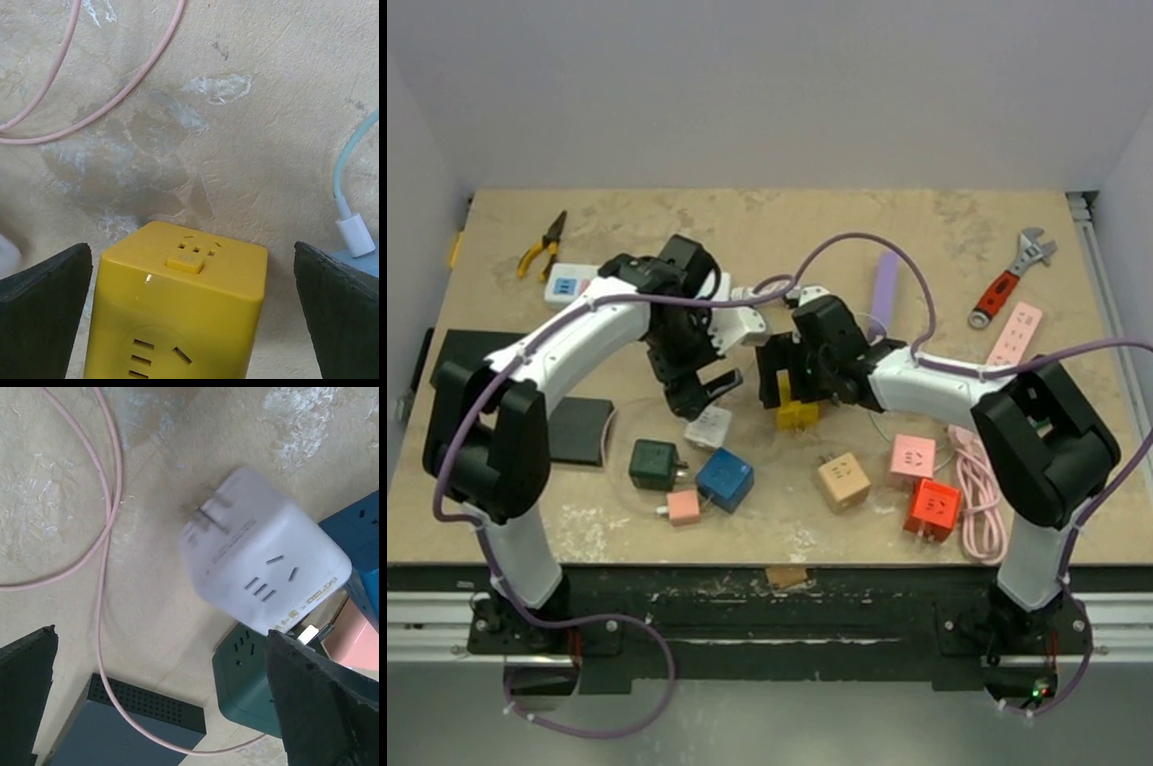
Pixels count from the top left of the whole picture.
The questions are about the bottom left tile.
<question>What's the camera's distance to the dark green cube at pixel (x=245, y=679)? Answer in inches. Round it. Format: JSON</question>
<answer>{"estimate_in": 8}</answer>
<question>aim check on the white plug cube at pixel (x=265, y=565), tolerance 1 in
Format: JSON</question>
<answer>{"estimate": false}</answer>
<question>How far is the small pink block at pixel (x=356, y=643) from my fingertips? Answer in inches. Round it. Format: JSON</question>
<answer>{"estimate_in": 6}</answer>
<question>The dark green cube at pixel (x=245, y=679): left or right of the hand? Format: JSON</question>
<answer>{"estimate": "right"}</answer>
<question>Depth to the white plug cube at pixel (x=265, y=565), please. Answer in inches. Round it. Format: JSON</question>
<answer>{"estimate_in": 6}</answer>
